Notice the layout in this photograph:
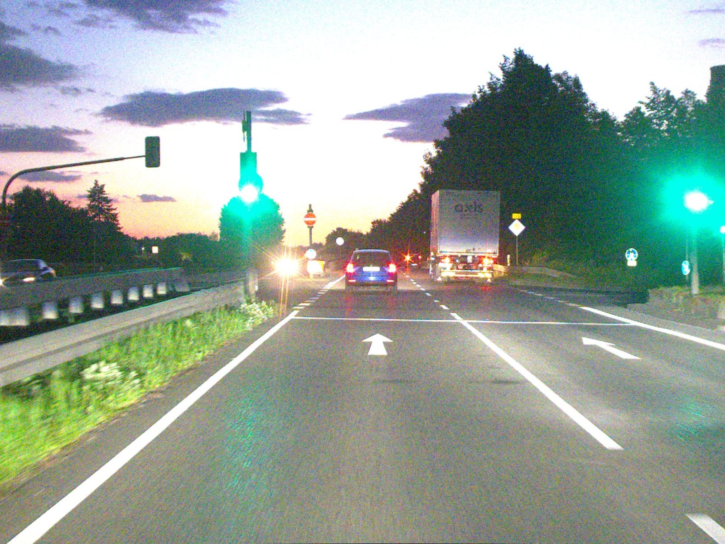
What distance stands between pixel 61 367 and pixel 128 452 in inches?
88.9

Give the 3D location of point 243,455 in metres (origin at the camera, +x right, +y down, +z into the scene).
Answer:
(-0.86, 1.31, 11.14)

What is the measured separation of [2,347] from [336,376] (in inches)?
222

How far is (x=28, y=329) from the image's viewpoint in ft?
46.3

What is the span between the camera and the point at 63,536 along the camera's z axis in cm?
803

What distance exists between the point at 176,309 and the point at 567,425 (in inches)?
328

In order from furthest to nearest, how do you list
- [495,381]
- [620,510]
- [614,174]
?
[614,174] → [495,381] → [620,510]

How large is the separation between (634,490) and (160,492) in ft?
9.72

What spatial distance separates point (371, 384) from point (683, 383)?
362 cm

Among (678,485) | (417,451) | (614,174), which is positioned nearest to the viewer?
(678,485)

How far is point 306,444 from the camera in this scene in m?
11.9

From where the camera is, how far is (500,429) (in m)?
12.9

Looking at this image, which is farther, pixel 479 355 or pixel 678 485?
pixel 479 355

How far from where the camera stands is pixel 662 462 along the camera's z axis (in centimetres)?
1116

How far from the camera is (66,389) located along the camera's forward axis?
12.9 metres

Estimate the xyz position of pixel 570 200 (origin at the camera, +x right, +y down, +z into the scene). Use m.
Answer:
(10.42, -3.58, 77.68)

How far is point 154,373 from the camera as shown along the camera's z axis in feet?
52.2

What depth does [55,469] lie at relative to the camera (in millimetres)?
10388

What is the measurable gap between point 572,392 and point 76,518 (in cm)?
871

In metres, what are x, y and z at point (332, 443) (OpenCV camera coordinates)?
(-0.23, 1.30, 11.92)

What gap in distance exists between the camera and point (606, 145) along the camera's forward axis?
7323 cm

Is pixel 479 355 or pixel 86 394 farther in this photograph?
pixel 479 355

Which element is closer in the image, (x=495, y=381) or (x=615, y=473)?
(x=615, y=473)
